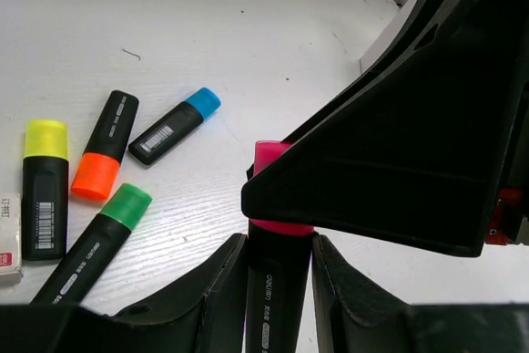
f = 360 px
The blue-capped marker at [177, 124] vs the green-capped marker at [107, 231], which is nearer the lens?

the green-capped marker

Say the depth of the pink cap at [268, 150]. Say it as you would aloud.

thirteen centimetres

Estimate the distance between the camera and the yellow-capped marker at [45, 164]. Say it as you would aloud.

twenty-five centimetres

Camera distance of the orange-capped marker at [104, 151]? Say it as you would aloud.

twenty-seven centimetres

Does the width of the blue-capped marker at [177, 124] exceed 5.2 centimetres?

no

